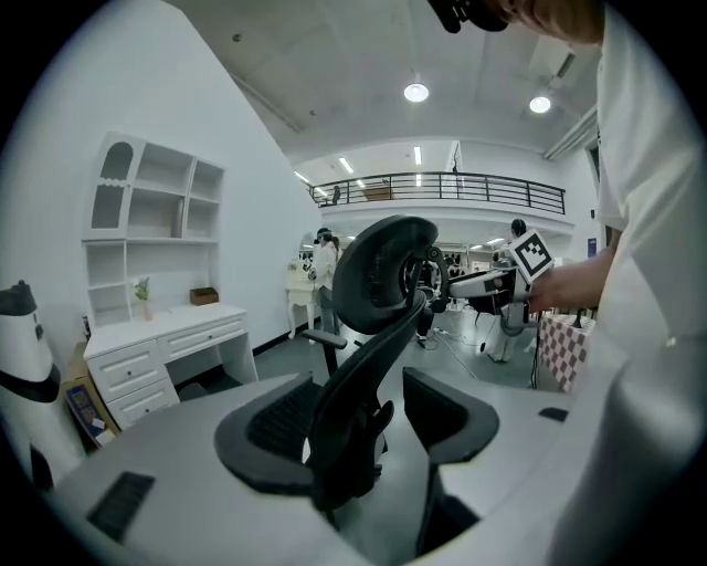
**Question:** What's the camera depth reading for the surface at [388, 189], in metres? Format: JSON
**Answer:** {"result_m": 4.46}

**Question:** The surface at [296, 177] or the surface at [329, 212]: which one is farther away from the camera? Format: JSON
**Answer:** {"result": "surface at [329, 212]"}

**Question:** What's the distance from my viewpoint to the surface at [283, 283], in metres? Format: JSON
**Answer:** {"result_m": 2.20}

**Question:** Could you check which is nearer to the camera, the surface at [450, 155] or the surface at [295, 259]? Format: JSON
**Answer:** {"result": "surface at [295, 259]"}

**Question:** Looking at this photo, what's the depth of the surface at [296, 348], in metres? Format: JSON
**Answer:** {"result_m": 2.07}

